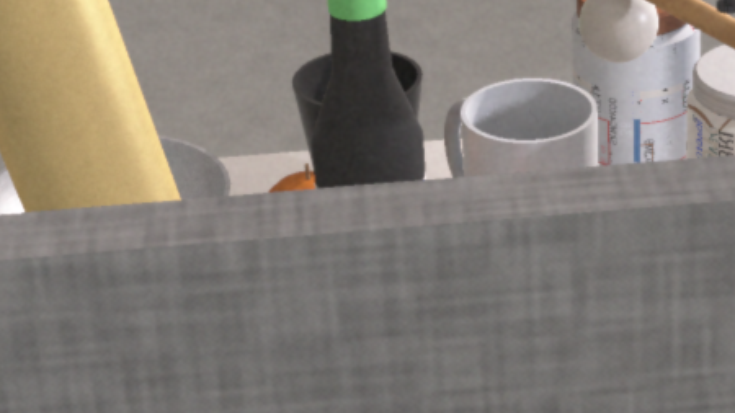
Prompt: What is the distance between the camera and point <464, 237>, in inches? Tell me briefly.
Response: 18.6 inches from the camera.

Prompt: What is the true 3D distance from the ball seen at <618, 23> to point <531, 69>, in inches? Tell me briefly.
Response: Close to 72.3 inches.

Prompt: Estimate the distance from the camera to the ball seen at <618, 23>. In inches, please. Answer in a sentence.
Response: It's about 41.4 inches away.

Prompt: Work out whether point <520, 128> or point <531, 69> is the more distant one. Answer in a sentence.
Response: Point <531, 69> is the farther one.

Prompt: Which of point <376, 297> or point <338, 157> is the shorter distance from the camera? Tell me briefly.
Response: Point <376, 297>, I think.

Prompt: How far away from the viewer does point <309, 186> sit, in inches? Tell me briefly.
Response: Roughly 49.6 inches from the viewpoint.

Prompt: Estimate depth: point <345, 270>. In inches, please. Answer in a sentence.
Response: The depth is 18.7 inches.

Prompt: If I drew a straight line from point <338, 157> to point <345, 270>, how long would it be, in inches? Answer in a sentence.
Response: I get 25.3 inches.

